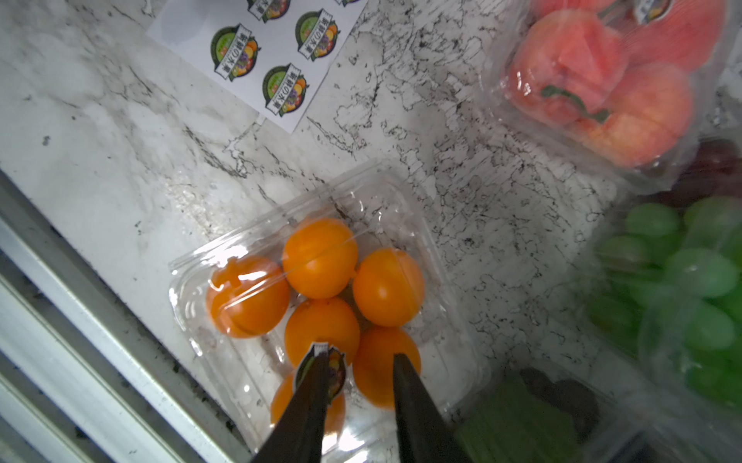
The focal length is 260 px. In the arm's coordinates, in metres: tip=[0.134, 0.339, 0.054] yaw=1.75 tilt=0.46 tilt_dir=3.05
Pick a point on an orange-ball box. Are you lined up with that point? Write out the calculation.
Orange-ball box: at (401, 216)
Where the gripper would land: (359, 352)
Offset right in the picture ≈ 0.026 m
Offset up in the picture ≈ 0.054 m
Picture right, in the arm's axes = (cos(yaw), sin(yaw)) = (cos(1.75), sin(1.75)) = (-0.178, 0.984)
Picture up, in the arm's axes = (-sin(yaw), cos(yaw)) = (-0.984, -0.178)
Move = offset right · picture right + offset up · picture up = 0.026 · (-0.178, 0.984) + 0.054 · (-0.984, -0.178) = (-0.058, 0.016) m
New position = tip + move = (0.134, 0.339) + (-0.058, 0.016) = (0.076, 0.355) m
Length of the move = √((-0.058)² + 0.016²) = 0.060 m
Lined up (within 0.02 m)? 0.060 ≥ 0.02, so no
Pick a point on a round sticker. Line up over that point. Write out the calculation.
Round sticker: at (338, 372)
Where the gripper would land: (359, 352)
Offset right in the picture ≈ -0.009 m
Offset up in the picture ≈ -0.001 m
Picture right, in the arm's axes = (cos(yaw), sin(yaw)) = (cos(1.75), sin(1.75)) = (-0.178, 0.984)
Picture up, in the arm's axes = (-sin(yaw), cos(yaw)) = (-0.984, -0.178)
Move = offset right · picture right + offset up · picture up = -0.009 · (-0.178, 0.984) + (-0.001) · (-0.984, -0.178) = (0.003, -0.009) m
New position = tip + move = (0.134, 0.339) + (0.003, -0.009) = (0.137, 0.330) m
Length of the move = √(0.003² + (-0.009)²) = 0.009 m
Lined up before the move (within 0.02 m)? 0.009 < 0.02, so yes
